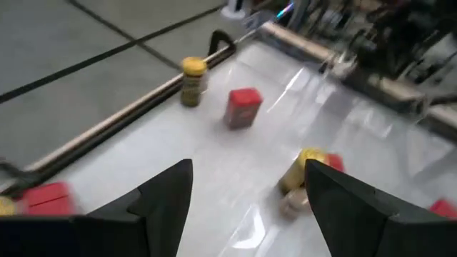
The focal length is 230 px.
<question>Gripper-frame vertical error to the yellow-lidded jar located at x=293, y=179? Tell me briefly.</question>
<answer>Looks like 16.2 centimeters down.</answer>
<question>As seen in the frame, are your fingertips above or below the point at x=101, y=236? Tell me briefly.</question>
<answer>In the frame, the fingertips are above the point at x=101, y=236.</answer>
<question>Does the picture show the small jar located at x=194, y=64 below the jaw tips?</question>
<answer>No.</answer>
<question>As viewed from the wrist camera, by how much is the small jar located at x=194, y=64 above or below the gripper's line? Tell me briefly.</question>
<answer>Roughly 2.1 centimeters up.</answer>
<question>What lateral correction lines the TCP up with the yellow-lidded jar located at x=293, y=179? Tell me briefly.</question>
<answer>9.9 centimeters to the right, more or less.</answer>
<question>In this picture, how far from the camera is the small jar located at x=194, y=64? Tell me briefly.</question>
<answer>About 47.1 centimeters.</answer>
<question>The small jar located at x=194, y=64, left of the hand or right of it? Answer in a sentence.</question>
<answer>The answer is left.</answer>
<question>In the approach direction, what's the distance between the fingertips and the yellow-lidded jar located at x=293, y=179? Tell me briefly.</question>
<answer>About 25.3 centimeters along the axis.</answer>
